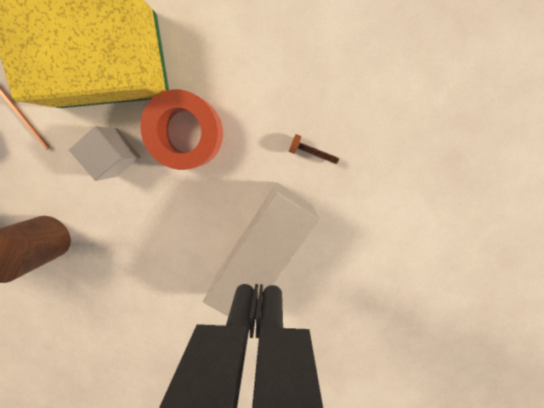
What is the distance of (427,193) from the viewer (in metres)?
0.21

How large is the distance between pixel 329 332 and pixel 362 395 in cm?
8.1

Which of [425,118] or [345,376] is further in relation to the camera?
[345,376]

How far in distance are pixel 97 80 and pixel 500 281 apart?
347 mm

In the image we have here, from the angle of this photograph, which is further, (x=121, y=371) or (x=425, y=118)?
(x=121, y=371)

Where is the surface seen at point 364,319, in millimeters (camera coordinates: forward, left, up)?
(238, -85, -106)

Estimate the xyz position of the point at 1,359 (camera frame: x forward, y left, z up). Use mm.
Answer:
(259, 271, -155)

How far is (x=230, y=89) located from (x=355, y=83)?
9.4 cm

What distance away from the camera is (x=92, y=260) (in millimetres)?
231

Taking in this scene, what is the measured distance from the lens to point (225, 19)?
0.609 ft

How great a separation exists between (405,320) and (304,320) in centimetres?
9.2

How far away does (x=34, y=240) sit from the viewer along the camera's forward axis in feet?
0.64

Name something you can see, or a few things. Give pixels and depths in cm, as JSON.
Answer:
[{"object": "bolt", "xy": [311, 150], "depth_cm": 19.5}, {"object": "block", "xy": [263, 246], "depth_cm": 17.7}, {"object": "cylinder", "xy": [31, 246], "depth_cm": 19.2}, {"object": "sponge", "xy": [81, 52], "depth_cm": 15.8}, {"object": "cube", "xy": [104, 153], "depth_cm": 18.2}]

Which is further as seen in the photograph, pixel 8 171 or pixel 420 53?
pixel 8 171

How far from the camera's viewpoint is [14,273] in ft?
0.61

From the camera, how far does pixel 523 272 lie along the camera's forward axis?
22.3cm

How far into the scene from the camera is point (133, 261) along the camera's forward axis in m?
0.23

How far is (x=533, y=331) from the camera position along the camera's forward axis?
0.24 meters
